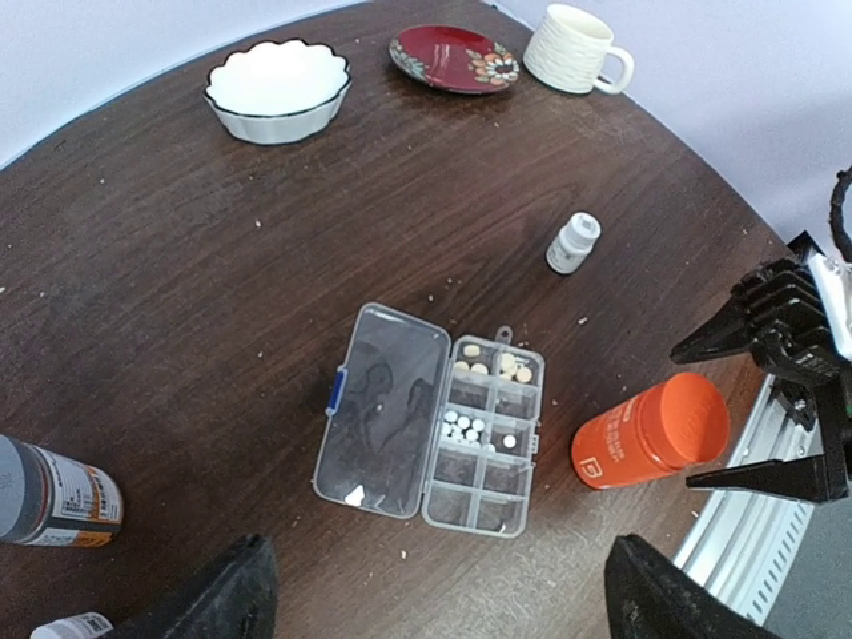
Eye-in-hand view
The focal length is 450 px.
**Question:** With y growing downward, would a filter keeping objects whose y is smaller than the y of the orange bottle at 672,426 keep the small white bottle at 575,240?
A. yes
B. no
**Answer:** A

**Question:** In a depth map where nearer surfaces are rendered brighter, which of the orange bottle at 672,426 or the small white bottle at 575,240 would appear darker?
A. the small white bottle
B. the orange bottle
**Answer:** A

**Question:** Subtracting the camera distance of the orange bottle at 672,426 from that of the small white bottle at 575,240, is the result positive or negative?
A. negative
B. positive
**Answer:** B

